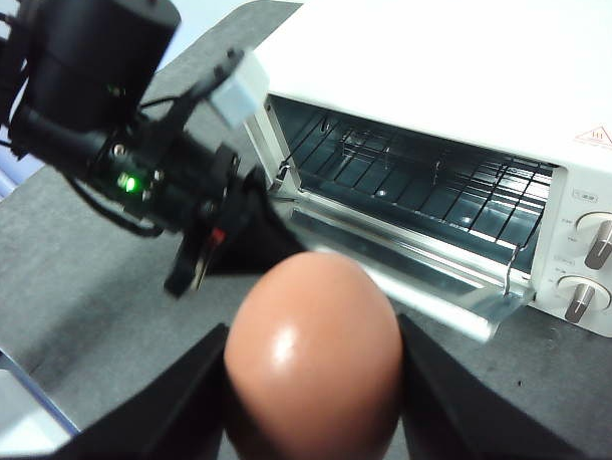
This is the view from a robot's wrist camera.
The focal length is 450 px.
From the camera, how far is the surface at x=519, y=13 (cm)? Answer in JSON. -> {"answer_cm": 36.7}
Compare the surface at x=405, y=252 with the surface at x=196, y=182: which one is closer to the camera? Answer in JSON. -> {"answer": "surface at x=196, y=182"}
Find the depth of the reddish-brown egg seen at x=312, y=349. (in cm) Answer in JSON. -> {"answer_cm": 9.0}
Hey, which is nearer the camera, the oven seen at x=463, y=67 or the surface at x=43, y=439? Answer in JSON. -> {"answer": "oven seen at x=463, y=67"}
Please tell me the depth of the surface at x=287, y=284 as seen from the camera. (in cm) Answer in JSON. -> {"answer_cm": 9.9}
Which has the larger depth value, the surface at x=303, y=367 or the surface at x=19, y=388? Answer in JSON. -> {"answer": "surface at x=19, y=388"}
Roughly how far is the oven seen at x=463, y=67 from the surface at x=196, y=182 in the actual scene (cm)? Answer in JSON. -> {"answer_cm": 21.7}
